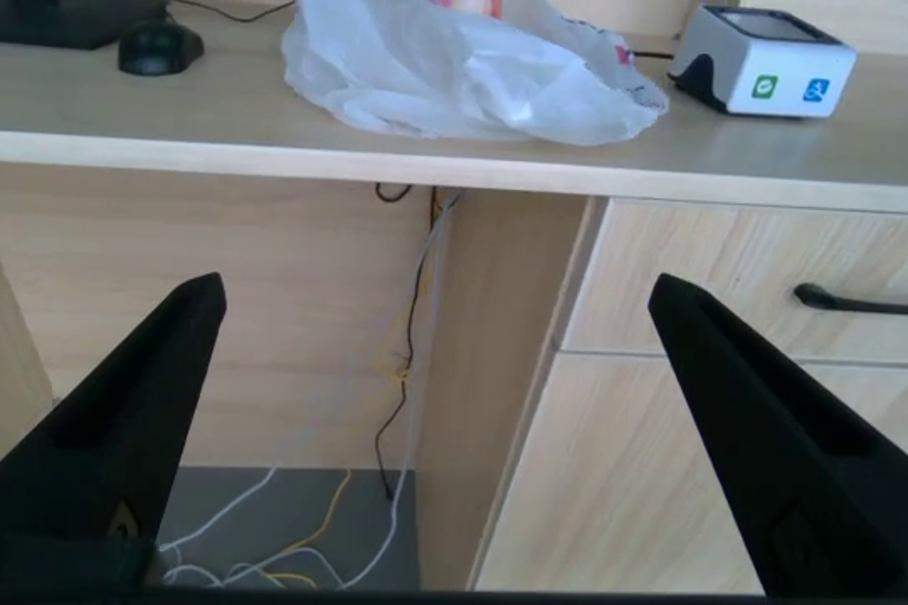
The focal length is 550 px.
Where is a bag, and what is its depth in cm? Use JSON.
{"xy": [451, 76], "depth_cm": 29.9}
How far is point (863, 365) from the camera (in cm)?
50.0
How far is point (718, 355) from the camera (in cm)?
10.2
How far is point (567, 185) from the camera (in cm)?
36.2
